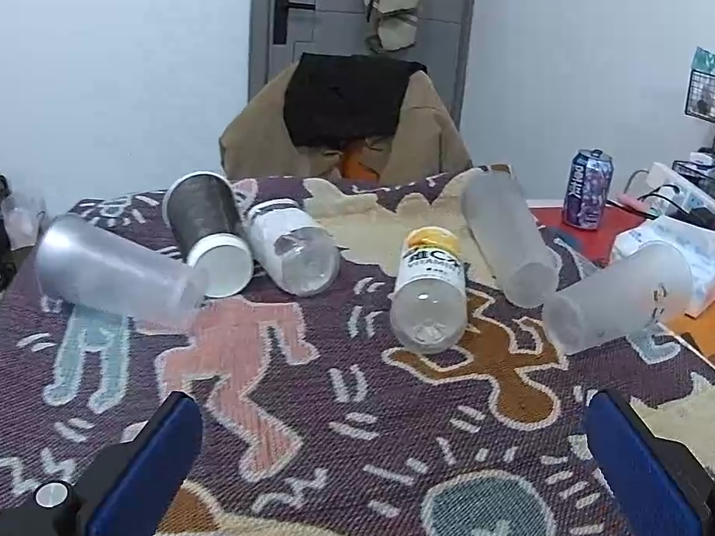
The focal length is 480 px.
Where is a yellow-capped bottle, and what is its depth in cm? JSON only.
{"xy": [430, 292], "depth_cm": 38.5}
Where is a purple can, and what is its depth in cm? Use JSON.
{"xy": [589, 188], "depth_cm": 65.6}
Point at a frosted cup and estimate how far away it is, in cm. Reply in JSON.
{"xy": [621, 302], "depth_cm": 40.2}
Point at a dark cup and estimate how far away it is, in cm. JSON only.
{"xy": [205, 228], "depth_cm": 43.3}
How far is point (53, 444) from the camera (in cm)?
25.5
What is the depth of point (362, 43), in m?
1.731
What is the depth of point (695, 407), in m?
0.344
